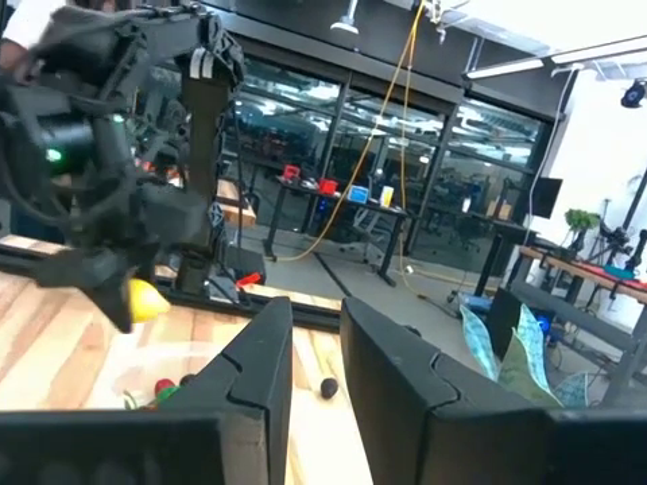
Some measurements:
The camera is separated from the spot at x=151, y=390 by 46 centimeters.
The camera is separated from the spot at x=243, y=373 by 7 centimeters.
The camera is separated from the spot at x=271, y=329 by 8 centimeters.
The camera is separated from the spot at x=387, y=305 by 377 centimeters.
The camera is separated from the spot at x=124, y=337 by 57 centimeters.
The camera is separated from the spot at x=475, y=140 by 485 centimeters.
